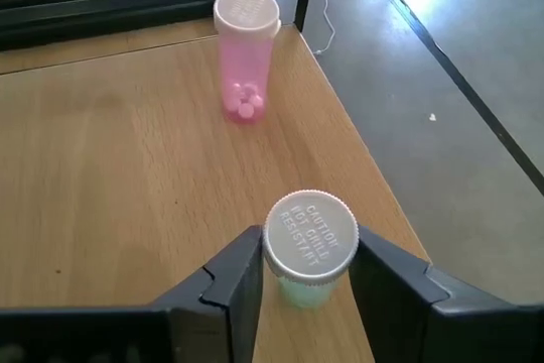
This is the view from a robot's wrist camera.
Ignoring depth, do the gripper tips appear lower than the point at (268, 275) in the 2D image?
no
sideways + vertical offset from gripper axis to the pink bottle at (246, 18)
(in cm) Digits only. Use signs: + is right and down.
(-2.3, -7.1)
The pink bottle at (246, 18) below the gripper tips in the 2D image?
no
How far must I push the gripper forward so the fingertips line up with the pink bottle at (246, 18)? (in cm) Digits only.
4.4
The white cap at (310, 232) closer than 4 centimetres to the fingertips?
yes
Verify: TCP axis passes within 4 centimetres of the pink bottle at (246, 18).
no
